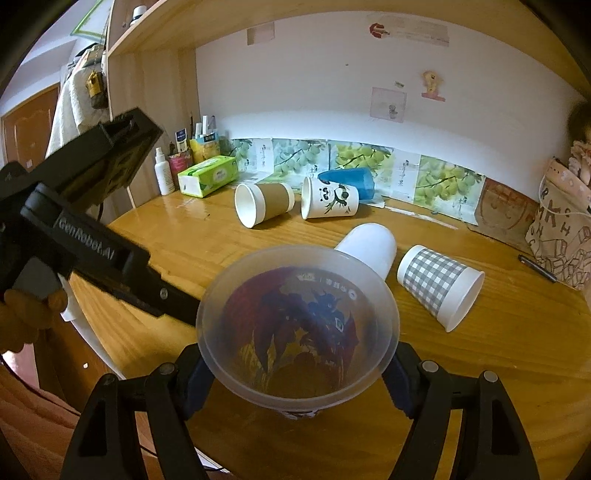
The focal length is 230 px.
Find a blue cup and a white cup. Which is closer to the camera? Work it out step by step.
Blue cup: at (349, 181), depth ≈ 38.8 cm
White cup: at (369, 246), depth ≈ 23.0 cm
Depths: 23.0 < 38.8
Closer to the camera: white cup
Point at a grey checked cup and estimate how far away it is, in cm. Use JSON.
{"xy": [440, 286], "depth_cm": 18.5}
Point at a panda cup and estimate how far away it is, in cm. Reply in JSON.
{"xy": [329, 201], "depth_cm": 34.3}
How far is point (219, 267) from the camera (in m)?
0.292
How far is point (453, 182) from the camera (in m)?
0.391
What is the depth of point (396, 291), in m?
0.250
